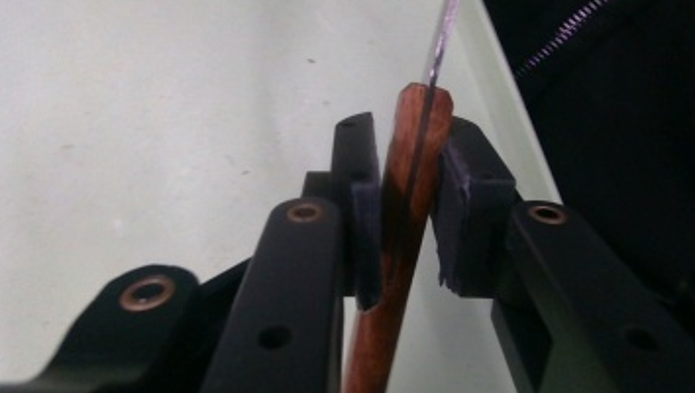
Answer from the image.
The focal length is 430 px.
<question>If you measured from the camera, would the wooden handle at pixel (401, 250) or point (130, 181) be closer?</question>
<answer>The wooden handle at pixel (401, 250) is closest.</answer>
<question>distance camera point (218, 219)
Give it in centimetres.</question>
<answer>That's 16.7 cm.</answer>
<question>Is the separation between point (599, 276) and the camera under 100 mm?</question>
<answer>yes</answer>
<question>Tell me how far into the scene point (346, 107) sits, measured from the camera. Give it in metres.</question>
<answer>Somewhere near 0.173 m.</answer>
